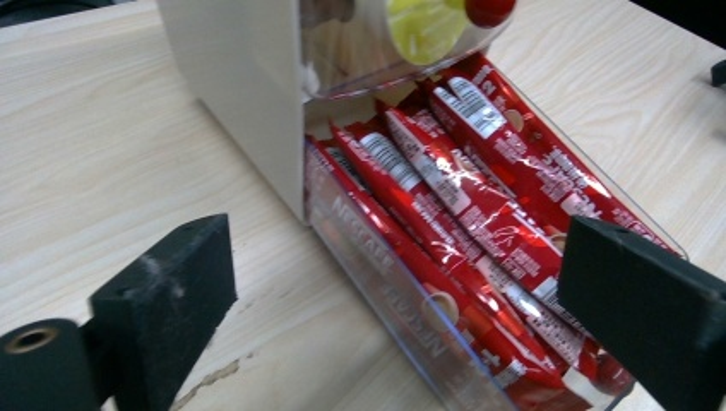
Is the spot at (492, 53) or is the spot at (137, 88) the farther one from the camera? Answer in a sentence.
Of the two, the spot at (492, 53) and the spot at (137, 88), the farther is the spot at (492, 53).
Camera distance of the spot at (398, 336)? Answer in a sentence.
The estimated depth of the spot at (398, 336) from the camera is 0.178 m.
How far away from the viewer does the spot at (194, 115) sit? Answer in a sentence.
The z-distance from the camera to the spot at (194, 115) is 0.266 m.
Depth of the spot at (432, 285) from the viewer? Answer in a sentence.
The image puts the spot at (432, 285) at a depth of 0.139 m.
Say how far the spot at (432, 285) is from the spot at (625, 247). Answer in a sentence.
The straight-line distance between the spot at (432, 285) and the spot at (625, 247) is 0.072 m.
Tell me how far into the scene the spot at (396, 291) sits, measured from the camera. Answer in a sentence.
The z-distance from the camera to the spot at (396, 291) is 0.163 m.
